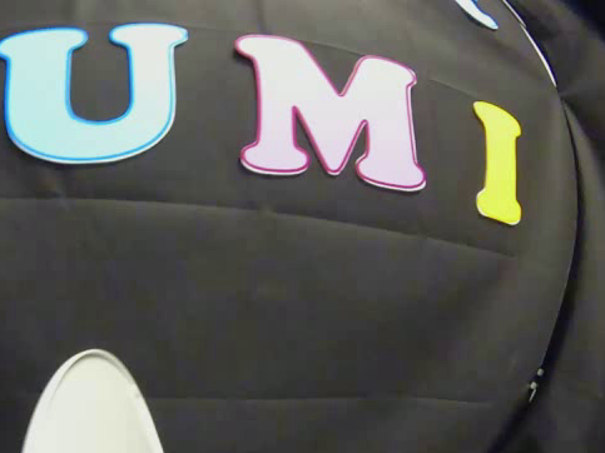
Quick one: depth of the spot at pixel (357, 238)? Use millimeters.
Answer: 765 millimeters.
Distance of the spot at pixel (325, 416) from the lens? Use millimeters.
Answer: 759 millimeters.
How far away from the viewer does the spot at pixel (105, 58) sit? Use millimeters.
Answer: 615 millimeters.
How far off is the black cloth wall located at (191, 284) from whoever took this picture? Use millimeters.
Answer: 667 millimeters.
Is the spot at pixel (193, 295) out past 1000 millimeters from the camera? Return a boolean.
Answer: False
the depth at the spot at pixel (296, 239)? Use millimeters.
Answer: 727 millimeters.
